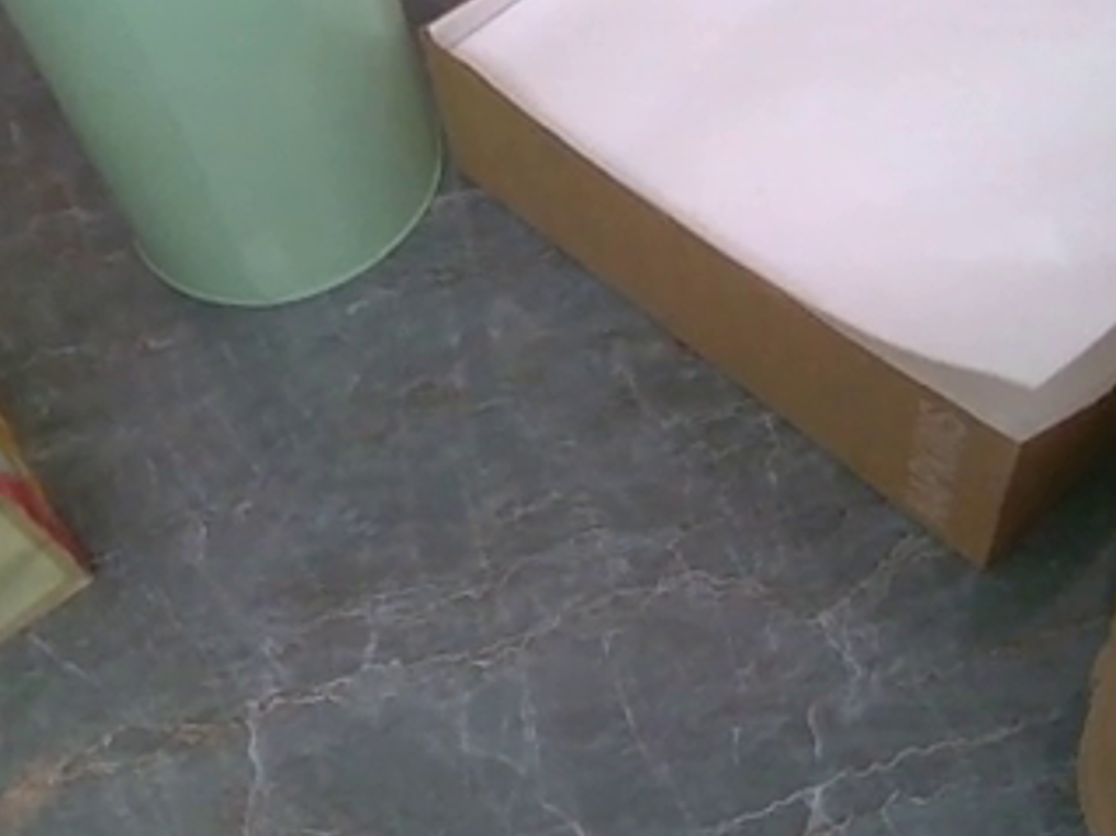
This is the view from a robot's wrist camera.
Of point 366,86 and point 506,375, point 506,375 is lower.
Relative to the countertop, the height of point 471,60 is 5.5 centimetres.
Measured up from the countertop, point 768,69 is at 4.9 centimetres.
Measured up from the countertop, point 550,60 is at 5.2 centimetres.
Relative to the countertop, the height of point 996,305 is 5.6 centimetres.
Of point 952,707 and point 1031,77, point 1031,77 is higher.
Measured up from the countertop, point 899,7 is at 4.9 centimetres.
